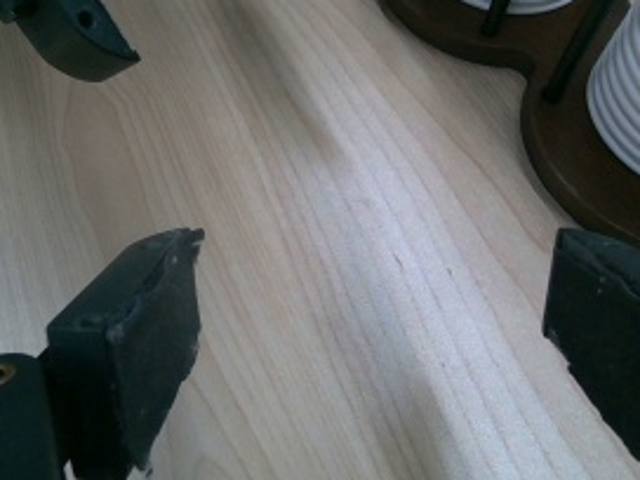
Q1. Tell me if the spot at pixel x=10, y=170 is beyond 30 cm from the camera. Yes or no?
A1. no

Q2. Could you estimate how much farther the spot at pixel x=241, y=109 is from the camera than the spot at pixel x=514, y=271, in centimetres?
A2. 3.1

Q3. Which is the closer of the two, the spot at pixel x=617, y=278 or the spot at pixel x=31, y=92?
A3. spot at pixel x=617, y=278

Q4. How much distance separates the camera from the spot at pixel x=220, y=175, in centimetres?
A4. 19.0

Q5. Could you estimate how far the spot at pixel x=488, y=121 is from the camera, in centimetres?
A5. 19.7

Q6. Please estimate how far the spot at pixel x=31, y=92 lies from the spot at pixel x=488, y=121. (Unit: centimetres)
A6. 18.4

